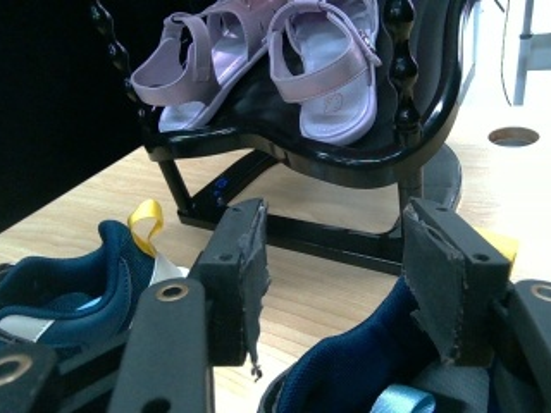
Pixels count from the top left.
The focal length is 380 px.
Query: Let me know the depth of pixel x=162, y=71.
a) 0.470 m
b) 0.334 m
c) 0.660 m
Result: b
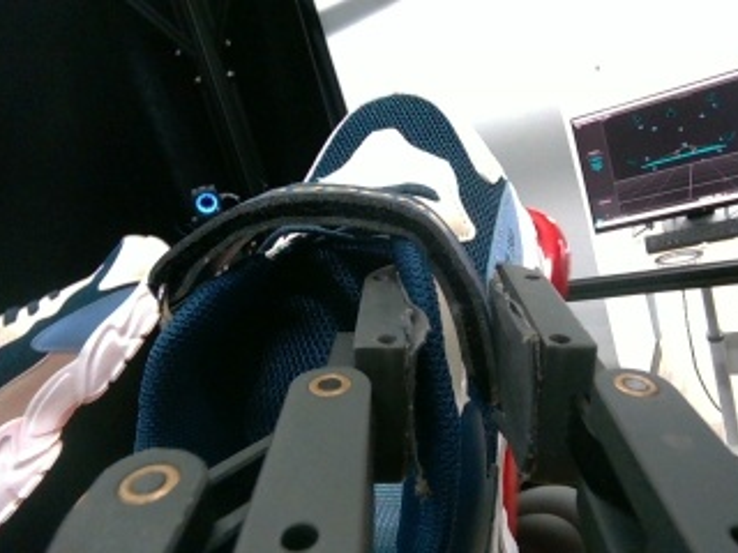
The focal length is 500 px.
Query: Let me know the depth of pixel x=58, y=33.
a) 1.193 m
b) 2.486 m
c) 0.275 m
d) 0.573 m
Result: a
